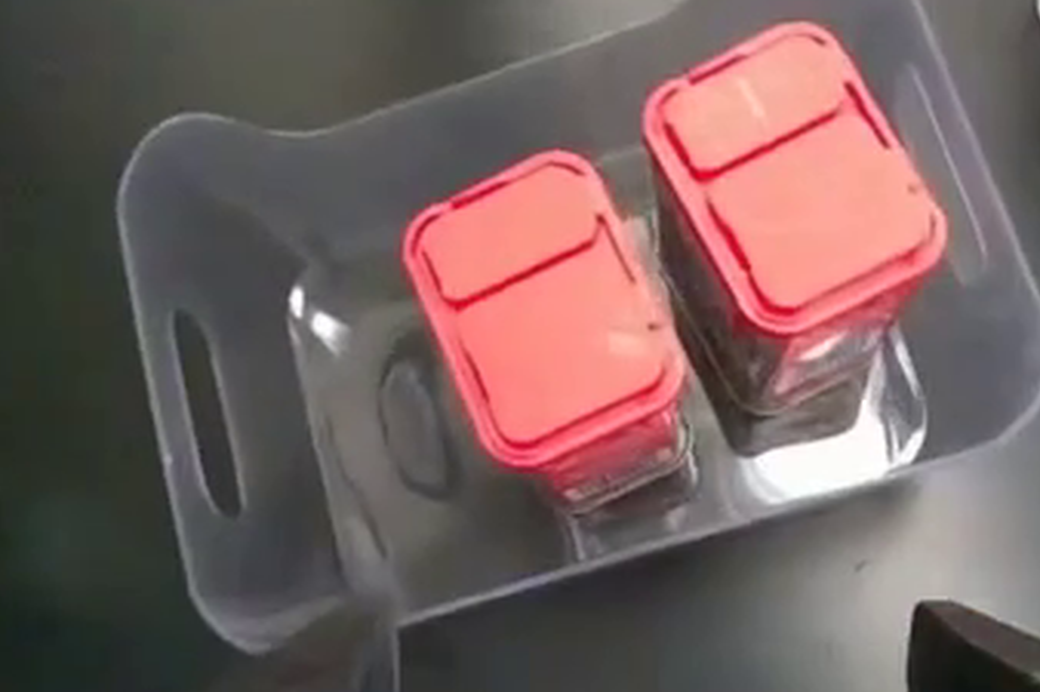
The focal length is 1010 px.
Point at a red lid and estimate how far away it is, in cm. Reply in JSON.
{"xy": [783, 158], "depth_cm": 22.5}
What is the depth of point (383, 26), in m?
0.351
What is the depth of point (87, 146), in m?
0.360
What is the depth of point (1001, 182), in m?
0.308
